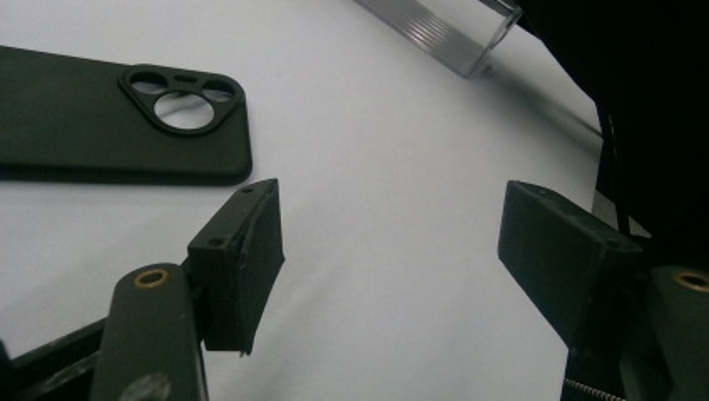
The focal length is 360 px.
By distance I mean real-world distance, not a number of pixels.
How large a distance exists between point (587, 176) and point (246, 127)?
307 mm

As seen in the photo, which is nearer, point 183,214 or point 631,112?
point 183,214

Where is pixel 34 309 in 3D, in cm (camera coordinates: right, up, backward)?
(-11.5, -3.9, -12.9)

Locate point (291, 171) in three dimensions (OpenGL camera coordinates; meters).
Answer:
(-0.036, 0.017, -0.210)

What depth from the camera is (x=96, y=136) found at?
16.6cm

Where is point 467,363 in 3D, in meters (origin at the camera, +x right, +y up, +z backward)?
(0.056, -0.080, -0.179)

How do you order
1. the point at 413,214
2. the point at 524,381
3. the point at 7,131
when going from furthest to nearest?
the point at 413,214, the point at 524,381, the point at 7,131

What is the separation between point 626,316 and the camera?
2.72 inches

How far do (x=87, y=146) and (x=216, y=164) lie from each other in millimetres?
55

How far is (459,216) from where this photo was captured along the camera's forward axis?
0.238 metres

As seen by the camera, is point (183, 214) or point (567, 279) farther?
point (183, 214)

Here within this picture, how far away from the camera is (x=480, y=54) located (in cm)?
38.7

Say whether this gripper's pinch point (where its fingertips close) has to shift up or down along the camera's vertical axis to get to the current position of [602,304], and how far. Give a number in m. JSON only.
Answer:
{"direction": "down", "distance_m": 0.019}

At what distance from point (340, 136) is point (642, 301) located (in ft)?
0.645

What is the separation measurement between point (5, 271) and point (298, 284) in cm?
11.0

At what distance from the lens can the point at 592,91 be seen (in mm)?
332

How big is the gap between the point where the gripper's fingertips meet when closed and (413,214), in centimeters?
11.7

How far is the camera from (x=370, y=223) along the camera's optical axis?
0.683 ft

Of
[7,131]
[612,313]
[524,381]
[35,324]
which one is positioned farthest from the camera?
[524,381]

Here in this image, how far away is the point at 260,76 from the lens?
0.817ft

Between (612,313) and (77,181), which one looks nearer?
(612,313)

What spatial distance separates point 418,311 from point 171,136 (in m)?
0.153

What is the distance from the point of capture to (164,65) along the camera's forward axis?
20.2 centimetres

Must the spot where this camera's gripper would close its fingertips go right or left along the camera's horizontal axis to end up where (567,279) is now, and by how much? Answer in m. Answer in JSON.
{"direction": "right", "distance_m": 0.036}

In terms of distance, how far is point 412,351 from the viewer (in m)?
0.172

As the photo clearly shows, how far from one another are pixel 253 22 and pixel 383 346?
255mm

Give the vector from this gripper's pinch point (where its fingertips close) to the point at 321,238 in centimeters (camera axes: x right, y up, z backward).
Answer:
(-2.7, -1.8, -7.9)
